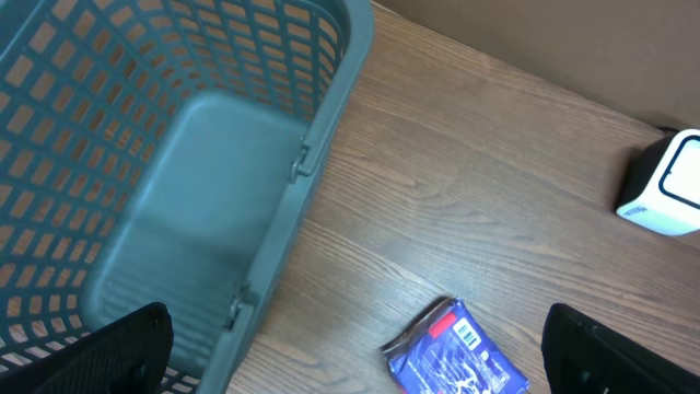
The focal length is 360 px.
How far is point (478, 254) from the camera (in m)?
0.507
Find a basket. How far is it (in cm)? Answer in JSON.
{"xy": [173, 99], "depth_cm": 50.0}
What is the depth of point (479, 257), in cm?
50.6
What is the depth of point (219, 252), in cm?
48.6
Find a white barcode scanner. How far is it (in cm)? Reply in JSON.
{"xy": [660, 200], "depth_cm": 46.6}
